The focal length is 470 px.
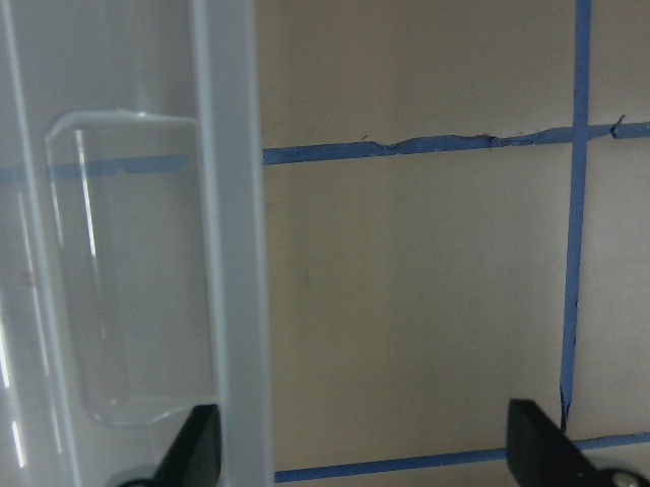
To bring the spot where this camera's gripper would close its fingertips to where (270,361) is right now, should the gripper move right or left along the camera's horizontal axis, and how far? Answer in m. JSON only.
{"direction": "left", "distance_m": 0.054}

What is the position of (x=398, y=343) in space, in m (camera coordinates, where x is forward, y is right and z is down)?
(0.337, 0.048, 0.074)

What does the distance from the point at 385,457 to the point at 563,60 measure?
1.006ft

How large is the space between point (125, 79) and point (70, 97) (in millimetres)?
36

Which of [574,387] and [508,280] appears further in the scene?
[574,387]

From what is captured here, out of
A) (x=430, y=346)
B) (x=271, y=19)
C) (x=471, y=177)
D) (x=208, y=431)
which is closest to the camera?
(x=208, y=431)

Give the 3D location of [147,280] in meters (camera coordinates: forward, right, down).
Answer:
(0.316, -0.123, 0.027)

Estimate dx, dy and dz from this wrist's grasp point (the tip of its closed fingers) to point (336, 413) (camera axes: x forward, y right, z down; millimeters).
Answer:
(187, -7, 68)

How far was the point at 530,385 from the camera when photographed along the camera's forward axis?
1.154 feet

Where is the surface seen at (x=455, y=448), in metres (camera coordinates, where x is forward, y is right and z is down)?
(0.360, 0.095, 0.160)

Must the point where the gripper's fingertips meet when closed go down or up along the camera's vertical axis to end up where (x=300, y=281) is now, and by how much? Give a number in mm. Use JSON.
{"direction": "up", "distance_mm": 32}

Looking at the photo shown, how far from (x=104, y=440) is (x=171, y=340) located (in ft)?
0.31

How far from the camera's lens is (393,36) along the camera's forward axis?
29.2 cm

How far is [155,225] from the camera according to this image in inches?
12.13

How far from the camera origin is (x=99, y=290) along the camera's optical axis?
31.5cm

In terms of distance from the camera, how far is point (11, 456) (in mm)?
337

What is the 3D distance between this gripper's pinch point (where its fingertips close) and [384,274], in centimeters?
17.2

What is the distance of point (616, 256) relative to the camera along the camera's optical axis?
33.4 centimetres

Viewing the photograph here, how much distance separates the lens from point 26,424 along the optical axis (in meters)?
0.33

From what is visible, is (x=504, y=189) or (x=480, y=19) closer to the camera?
(x=480, y=19)

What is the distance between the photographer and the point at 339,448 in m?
0.35

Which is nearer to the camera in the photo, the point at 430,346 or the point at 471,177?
the point at 471,177

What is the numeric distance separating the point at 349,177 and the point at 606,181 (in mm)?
177

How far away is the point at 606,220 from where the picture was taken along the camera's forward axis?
1.074ft

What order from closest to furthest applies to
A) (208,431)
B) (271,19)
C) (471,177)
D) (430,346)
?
1. (208,431)
2. (271,19)
3. (471,177)
4. (430,346)

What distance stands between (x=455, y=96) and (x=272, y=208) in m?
0.14

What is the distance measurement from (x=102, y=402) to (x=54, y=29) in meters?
0.25
